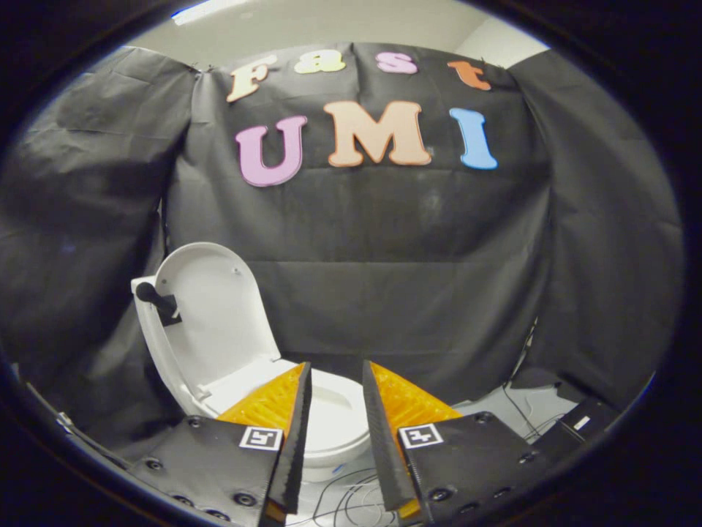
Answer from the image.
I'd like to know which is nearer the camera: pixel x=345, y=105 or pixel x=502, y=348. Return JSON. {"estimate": "pixel x=345, y=105"}
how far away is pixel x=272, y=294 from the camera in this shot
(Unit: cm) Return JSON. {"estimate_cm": 83.1}
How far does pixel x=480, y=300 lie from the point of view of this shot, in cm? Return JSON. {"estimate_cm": 79.2}
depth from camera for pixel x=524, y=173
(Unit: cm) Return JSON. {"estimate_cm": 69.1}
